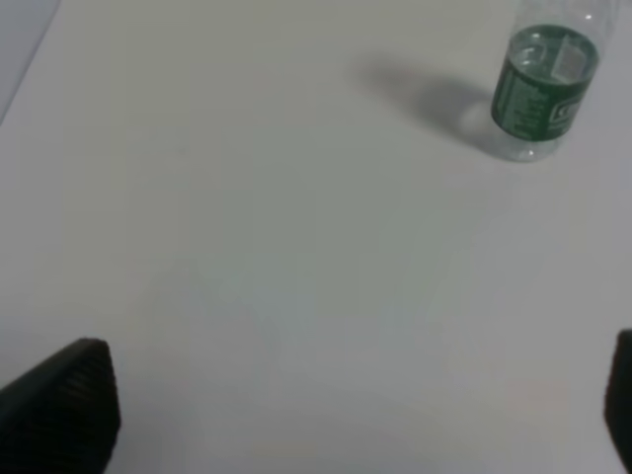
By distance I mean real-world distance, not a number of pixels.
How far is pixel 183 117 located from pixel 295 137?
95 mm

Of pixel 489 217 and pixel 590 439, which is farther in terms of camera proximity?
pixel 489 217

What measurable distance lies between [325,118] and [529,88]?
158mm

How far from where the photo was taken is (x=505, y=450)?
321 mm

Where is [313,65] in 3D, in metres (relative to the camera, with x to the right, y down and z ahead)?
(-0.001, -0.146, 0.522)

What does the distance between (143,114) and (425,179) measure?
23.3cm

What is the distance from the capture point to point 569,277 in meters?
0.390

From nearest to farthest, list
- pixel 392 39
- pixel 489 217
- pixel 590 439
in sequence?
1. pixel 590 439
2. pixel 489 217
3. pixel 392 39

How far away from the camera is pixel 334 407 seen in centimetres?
33.7

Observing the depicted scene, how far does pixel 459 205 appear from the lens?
428 millimetres

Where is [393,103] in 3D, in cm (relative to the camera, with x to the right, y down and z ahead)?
(6.4, -10.7, 49.2)

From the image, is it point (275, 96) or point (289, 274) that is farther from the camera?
point (275, 96)

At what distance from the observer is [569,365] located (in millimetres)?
352

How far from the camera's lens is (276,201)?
0.432m

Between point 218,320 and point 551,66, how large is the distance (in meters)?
0.263

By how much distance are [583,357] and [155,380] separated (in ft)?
0.817

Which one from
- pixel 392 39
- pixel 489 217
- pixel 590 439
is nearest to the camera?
pixel 590 439

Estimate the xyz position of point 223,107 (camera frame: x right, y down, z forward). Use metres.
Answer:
(-0.075, -0.104, 0.494)

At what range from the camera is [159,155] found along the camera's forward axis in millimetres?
463

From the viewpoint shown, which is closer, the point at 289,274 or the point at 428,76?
the point at 289,274

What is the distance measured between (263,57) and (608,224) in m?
0.310

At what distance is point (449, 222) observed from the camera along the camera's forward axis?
41.8 cm

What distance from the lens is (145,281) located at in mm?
391
